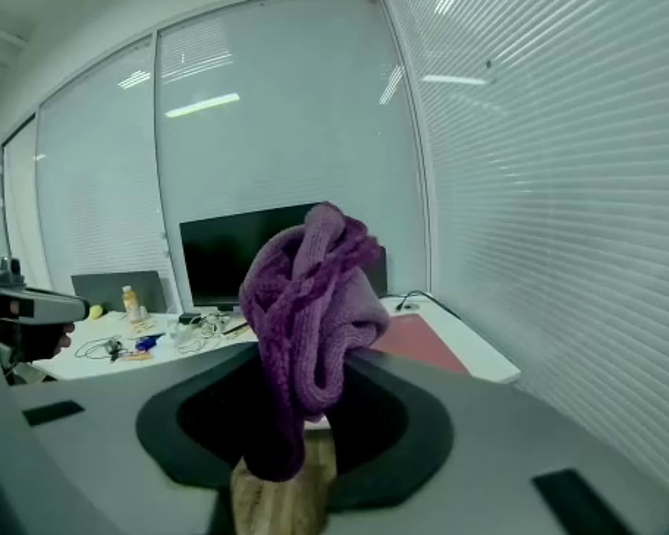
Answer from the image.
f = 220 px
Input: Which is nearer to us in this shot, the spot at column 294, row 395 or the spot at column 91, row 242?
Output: spot at column 294, row 395
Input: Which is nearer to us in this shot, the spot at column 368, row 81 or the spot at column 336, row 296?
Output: spot at column 336, row 296
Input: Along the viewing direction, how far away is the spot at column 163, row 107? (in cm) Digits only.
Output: 74.1
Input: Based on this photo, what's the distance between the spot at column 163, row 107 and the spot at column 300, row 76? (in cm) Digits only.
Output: 72.0
